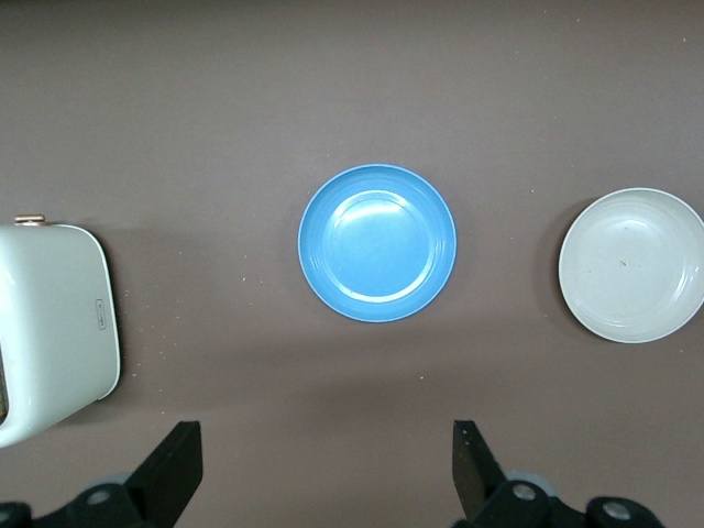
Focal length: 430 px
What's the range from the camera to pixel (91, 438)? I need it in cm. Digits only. 57.6
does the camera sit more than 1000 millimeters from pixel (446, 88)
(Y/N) N.
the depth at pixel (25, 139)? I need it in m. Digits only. 0.551
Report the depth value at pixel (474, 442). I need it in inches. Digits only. 5.1
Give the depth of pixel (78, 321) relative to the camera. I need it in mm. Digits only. 480
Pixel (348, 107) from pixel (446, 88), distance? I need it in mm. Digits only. 128
